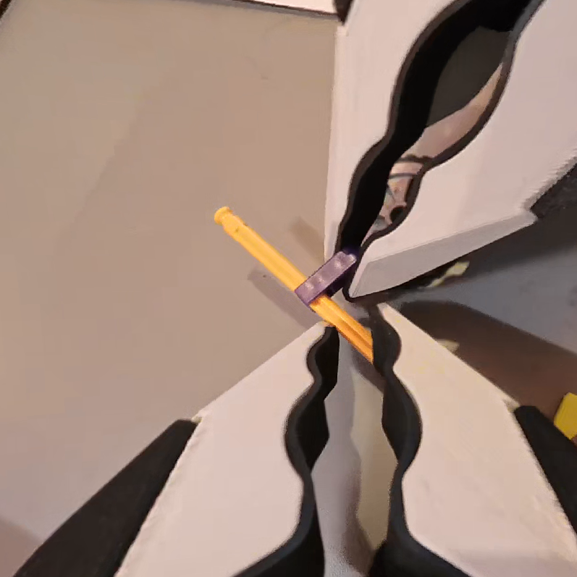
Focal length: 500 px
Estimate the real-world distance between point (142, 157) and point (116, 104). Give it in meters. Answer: 0.032 meters
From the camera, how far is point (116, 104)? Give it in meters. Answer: 0.242 meters
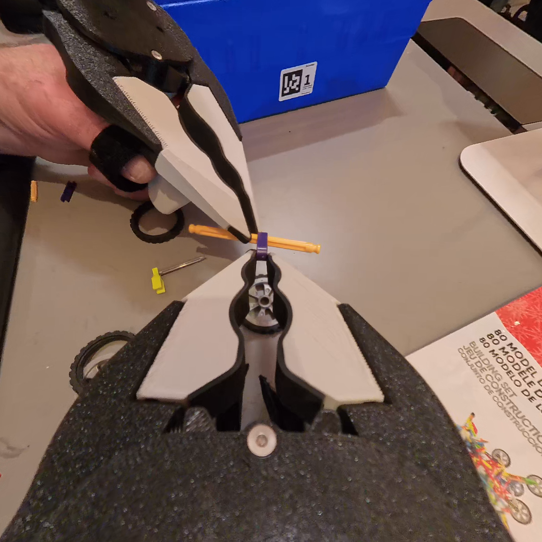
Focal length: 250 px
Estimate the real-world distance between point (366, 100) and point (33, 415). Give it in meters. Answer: 0.431 meters
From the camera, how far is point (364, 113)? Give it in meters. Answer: 0.303 meters
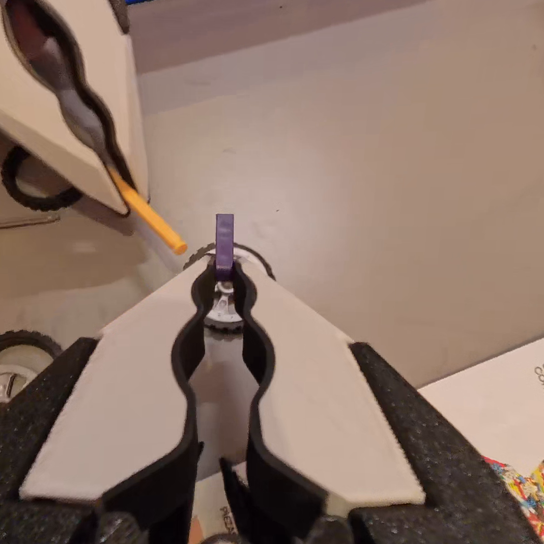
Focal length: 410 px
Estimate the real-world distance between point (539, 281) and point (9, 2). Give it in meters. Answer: 0.275 meters
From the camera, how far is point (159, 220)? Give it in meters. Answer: 0.164 meters
